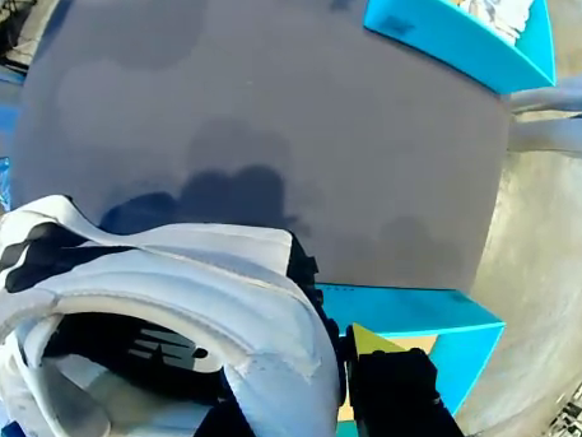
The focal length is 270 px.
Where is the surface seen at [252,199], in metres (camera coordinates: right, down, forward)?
(-0.053, -0.026, 0.369)

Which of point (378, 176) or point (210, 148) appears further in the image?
point (378, 176)

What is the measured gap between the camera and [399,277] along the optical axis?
41.7cm

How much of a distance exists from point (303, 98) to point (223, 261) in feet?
1.002

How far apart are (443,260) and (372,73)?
0.342 metres

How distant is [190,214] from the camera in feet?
1.197

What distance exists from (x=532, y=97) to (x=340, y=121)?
1.122 m

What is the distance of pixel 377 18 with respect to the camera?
28.9 cm

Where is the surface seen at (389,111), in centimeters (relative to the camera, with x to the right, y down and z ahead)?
(14.2, -16.2, 35.9)

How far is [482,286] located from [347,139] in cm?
163.9

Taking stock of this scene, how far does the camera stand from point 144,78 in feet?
1.036

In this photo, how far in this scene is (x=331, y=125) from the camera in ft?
1.174

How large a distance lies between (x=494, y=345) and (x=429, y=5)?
51.3cm

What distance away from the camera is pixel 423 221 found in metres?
0.400

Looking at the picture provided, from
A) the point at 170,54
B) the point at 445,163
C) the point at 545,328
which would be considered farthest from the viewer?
the point at 545,328

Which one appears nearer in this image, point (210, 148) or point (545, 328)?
point (210, 148)

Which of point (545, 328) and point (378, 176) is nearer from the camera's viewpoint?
point (378, 176)

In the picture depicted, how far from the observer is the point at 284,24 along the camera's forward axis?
1.047ft

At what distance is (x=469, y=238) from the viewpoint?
1.372 ft

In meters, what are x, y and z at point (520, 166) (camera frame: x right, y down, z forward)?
(1.456, -0.361, 1.238)

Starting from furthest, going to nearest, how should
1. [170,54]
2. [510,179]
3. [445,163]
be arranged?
[510,179], [445,163], [170,54]

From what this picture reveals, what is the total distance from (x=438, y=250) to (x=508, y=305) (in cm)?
183.9

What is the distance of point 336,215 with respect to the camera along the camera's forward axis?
38.5 centimetres
